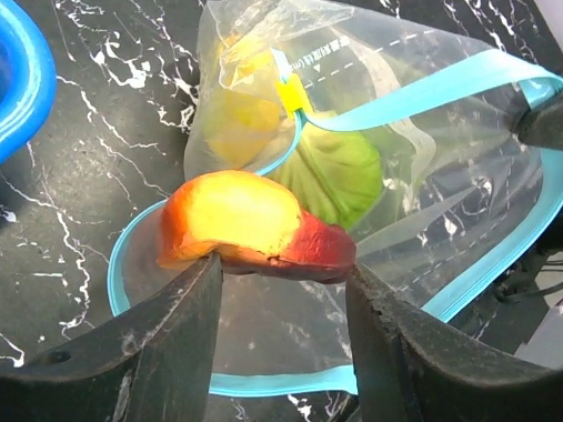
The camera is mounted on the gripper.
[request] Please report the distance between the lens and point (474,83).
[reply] 0.145 meters
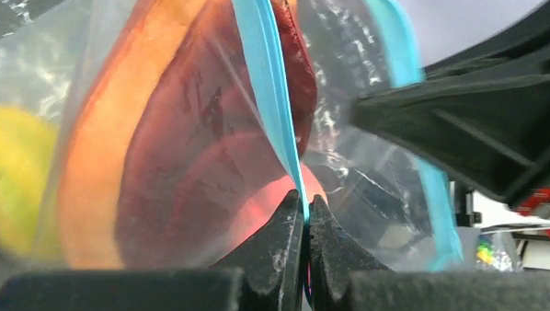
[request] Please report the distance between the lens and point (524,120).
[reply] 0.158 meters
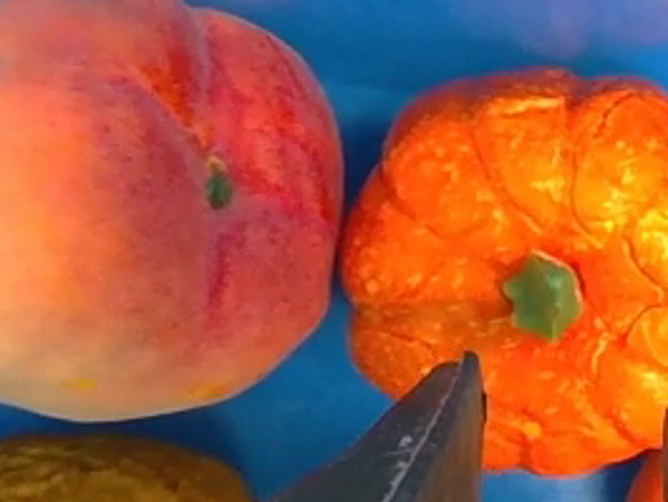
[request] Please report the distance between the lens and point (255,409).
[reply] 0.243 meters
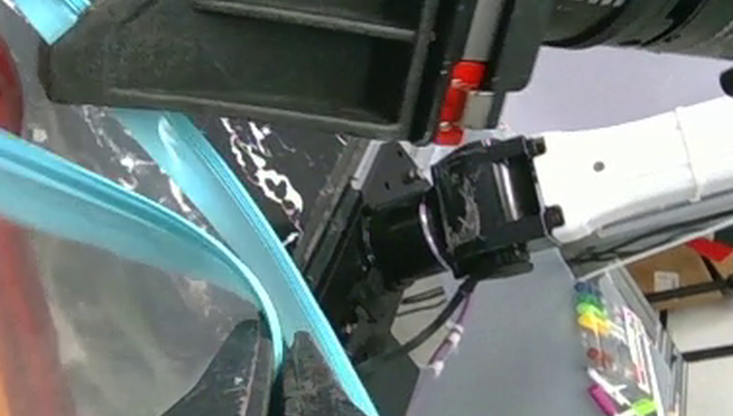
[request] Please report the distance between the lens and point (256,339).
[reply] 0.131 meters
